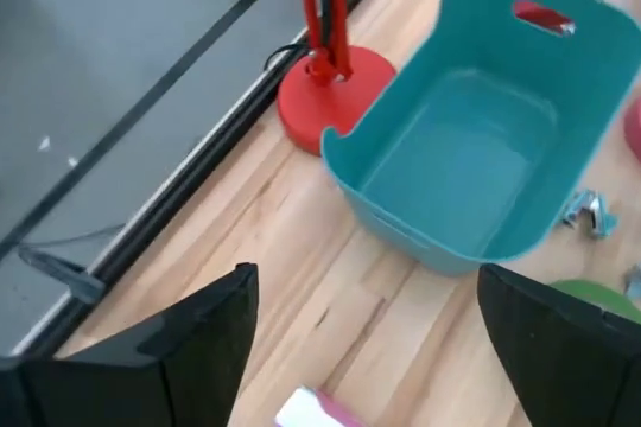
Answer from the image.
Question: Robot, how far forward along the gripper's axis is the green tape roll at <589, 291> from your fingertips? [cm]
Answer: 19.8 cm

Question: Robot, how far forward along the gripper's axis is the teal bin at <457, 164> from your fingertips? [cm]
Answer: 31.4 cm

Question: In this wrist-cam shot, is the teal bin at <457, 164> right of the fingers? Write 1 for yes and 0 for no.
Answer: 1

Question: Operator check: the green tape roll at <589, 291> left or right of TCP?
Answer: Right

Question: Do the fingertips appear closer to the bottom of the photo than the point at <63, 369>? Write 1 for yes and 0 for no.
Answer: 0

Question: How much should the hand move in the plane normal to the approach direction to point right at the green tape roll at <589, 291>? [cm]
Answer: Right: 21.1 cm, then down: 12.0 cm

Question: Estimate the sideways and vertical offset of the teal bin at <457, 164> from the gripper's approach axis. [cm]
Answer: Right: 11.8 cm, then down: 3.2 cm

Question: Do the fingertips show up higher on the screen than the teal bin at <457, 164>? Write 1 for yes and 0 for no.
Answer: 0

